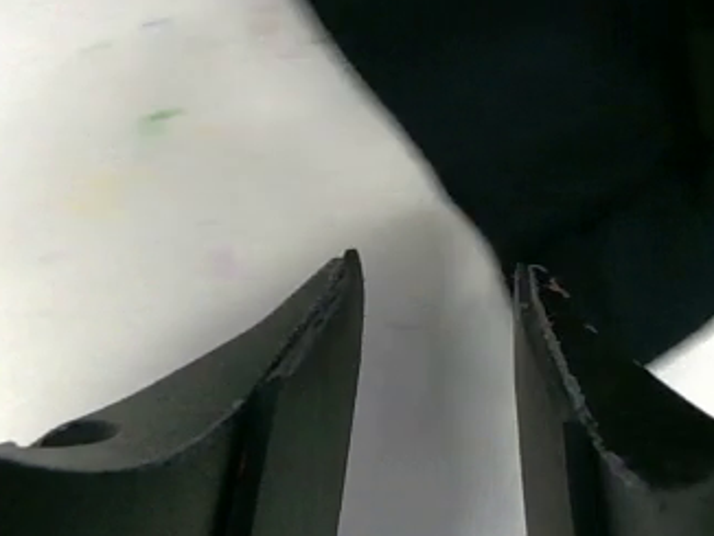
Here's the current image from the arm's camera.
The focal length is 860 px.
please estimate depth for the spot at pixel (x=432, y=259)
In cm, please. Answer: 18.8 centimeters
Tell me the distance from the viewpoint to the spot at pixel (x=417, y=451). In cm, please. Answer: 18.2 centimeters
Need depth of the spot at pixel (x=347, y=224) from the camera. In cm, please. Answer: 18.3 centimeters
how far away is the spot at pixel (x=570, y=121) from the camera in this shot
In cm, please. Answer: 20.0 centimeters
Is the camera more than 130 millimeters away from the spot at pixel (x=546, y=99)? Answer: Yes
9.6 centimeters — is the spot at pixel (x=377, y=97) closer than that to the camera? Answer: No
